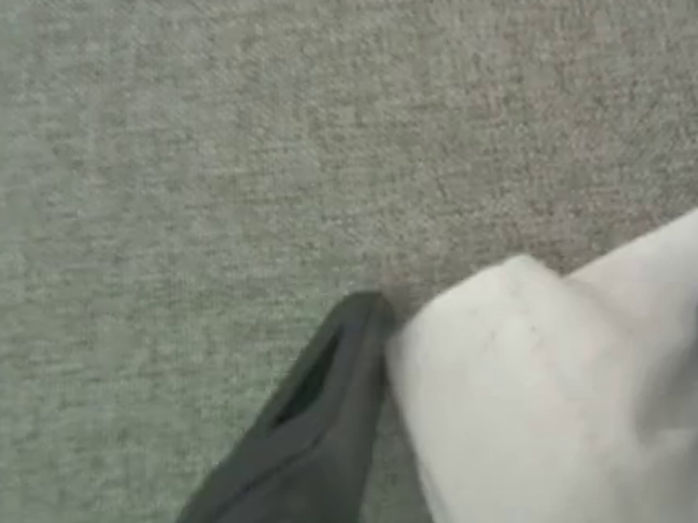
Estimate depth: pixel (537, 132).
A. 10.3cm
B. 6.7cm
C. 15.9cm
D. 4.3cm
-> A. 10.3cm
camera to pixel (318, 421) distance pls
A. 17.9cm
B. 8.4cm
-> B. 8.4cm
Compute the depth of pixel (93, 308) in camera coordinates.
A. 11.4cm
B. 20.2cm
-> A. 11.4cm
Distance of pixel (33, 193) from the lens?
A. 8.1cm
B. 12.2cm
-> B. 12.2cm
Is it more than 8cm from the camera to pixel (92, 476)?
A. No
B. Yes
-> B. Yes
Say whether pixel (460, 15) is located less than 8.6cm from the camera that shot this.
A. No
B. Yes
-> A. No
